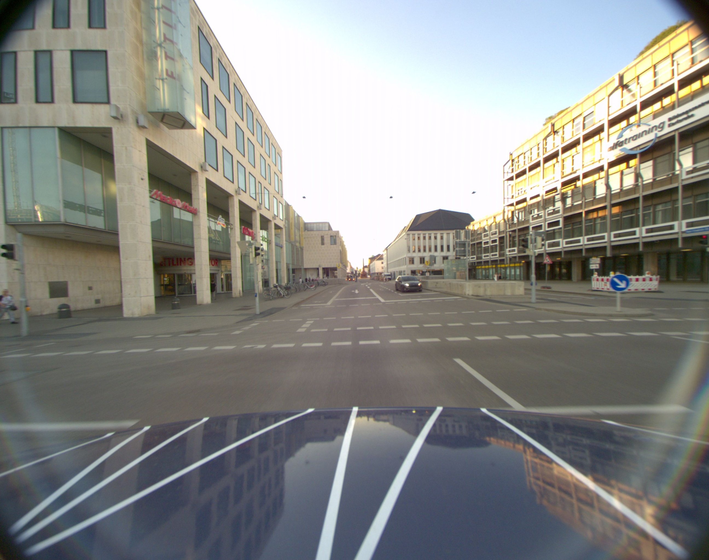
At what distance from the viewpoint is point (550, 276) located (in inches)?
1588

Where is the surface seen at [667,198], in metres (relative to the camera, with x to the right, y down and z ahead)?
(26.11, -7.06, 20.90)

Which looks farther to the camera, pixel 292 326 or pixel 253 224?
pixel 253 224

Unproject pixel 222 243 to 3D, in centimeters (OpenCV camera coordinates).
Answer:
(-1404, -418, 2624)

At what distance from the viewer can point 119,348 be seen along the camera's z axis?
6913 mm

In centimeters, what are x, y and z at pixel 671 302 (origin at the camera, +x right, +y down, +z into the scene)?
(1621, 99, 1279)

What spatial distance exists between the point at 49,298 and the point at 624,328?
24.8 metres

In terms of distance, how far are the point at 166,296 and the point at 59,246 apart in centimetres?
1293

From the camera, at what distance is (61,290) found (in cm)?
1394

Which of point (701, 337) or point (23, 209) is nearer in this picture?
point (701, 337)

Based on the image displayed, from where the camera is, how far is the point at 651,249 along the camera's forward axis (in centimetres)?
2207

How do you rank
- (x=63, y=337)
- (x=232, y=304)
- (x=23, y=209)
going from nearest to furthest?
(x=63, y=337)
(x=23, y=209)
(x=232, y=304)

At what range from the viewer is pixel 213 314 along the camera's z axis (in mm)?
13094

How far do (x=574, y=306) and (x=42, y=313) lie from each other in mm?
26409

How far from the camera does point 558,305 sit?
11.9 m

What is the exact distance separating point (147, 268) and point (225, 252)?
14638 millimetres

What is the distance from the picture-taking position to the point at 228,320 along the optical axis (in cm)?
1125

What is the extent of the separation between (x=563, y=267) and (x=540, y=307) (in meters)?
39.3

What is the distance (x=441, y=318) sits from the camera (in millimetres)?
9347

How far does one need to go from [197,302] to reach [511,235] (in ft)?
147

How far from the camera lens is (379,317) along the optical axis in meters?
10.2

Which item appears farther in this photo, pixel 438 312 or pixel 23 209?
pixel 23 209

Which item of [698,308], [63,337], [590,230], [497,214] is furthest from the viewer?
[497,214]
